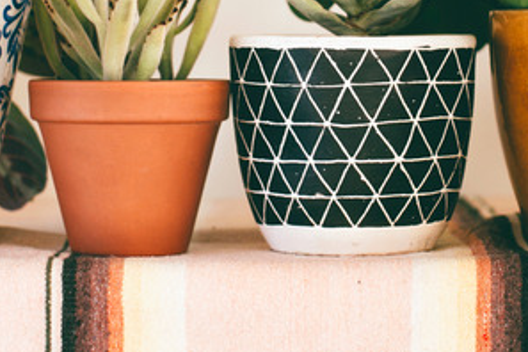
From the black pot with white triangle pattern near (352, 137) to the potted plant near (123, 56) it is 13.0 centimetres.
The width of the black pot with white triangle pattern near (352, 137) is 12.3 centimetres.
